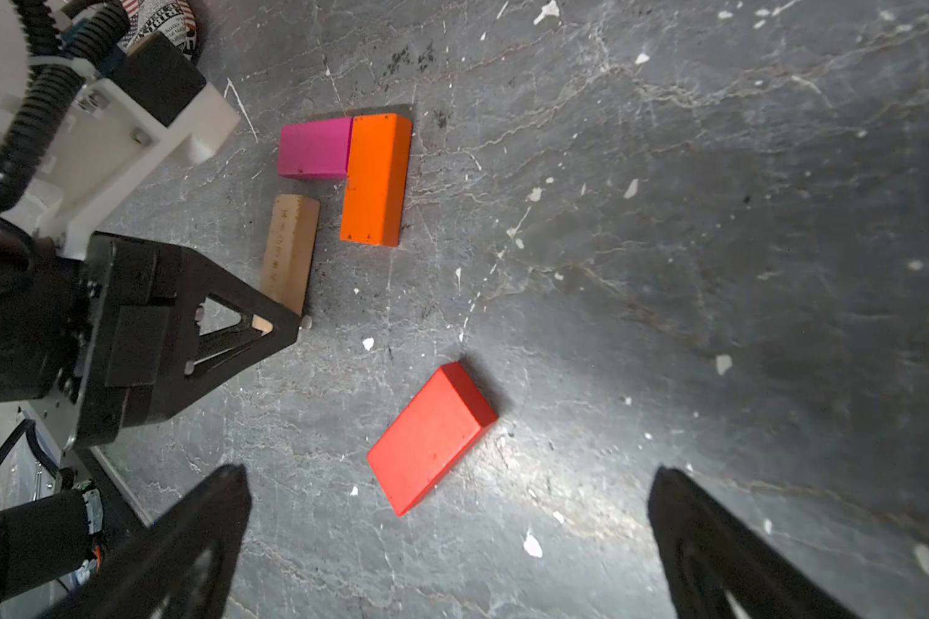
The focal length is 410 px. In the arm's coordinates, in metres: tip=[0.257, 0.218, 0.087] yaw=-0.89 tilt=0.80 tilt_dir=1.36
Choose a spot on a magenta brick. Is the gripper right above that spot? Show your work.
Magenta brick: at (314, 145)
Spot straight below the gripper: (567, 416)
Offset right in the image ≈ -0.132 m
Offset up in the image ≈ 0.120 m
Image right, in the arm's axes = (cos(yaw), sin(yaw)) = (cos(-0.89), sin(-0.89)) = (0.629, -0.777)
Image up, in the arm's axes = (-sin(yaw), cos(yaw)) = (0.777, 0.629)
Move = offset right * image right + offset up * image up = -0.132 * (0.629, -0.777) + 0.120 * (0.777, 0.629) = (0.010, 0.178) m
New position = tip + move = (0.257, 0.218) + (0.010, 0.178) = (0.267, 0.396) m
Distance to move = sqrt(0.010^2 + 0.178^2) = 0.178 m
Lined up (within 0.02 m)? 0.178 >= 0.02, so no
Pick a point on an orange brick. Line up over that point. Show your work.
Orange brick: at (380, 142)
Spot straight below the gripper: (567, 416)
Offset right in the image ≈ -0.084 m
Offset up in the image ≈ 0.113 m
Image right, in the arm's axes = (cos(yaw), sin(yaw)) = (cos(-0.89), sin(-0.89)) = (0.629, -0.777)
Image up, in the arm's axes = (-sin(yaw), cos(yaw)) = (0.777, 0.629)
Move = offset right * image right + offset up * image up = -0.084 * (0.629, -0.777) + 0.113 * (0.777, 0.629) = (0.035, 0.136) m
New position = tip + move = (0.257, 0.218) + (0.035, 0.136) = (0.292, 0.354) m
Distance to move = sqrt(0.035^2 + 0.136^2) = 0.140 m
Lined up before moving (within 0.02 m)? 0.140 >= 0.02, so no
